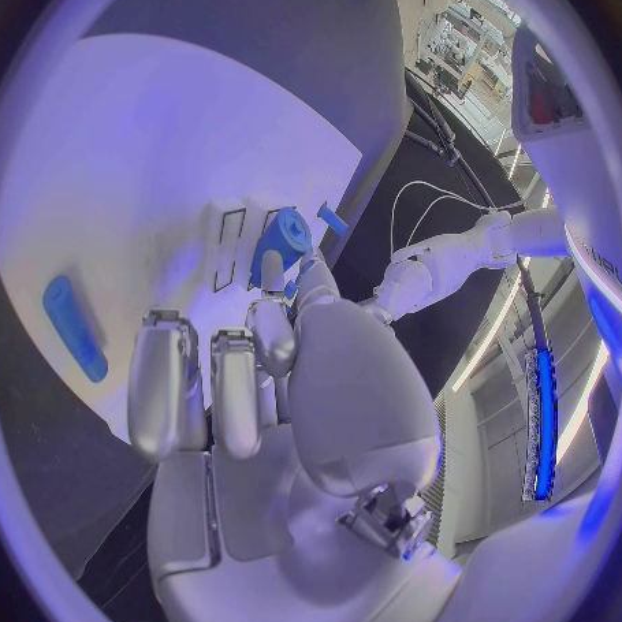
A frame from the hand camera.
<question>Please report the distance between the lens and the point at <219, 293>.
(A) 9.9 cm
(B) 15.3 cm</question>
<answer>B</answer>
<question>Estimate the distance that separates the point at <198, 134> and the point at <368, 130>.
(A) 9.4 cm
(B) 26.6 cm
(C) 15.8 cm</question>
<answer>B</answer>
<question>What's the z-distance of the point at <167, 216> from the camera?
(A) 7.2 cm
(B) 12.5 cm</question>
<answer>A</answer>
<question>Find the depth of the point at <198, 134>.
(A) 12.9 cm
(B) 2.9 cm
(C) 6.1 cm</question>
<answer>C</answer>
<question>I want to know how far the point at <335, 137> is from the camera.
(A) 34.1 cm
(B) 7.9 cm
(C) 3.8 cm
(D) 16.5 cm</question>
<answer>D</answer>
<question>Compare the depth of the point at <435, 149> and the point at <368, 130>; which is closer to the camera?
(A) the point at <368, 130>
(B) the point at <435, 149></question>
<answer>A</answer>
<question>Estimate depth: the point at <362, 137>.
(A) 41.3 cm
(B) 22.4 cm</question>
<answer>B</answer>
